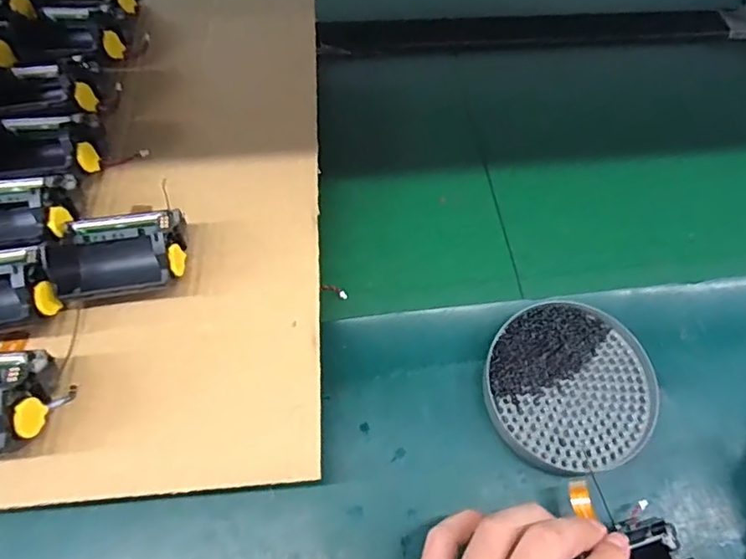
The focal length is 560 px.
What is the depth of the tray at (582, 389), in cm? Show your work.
Endpoints: (484, 390), (660, 390)
Physical size ≈ 12.1 cm
Apparent size = 660 - 484 = 176 px
Depth = focal length × physical size / apparent size = 560 × 12.1 / 176 = 38.5 cm
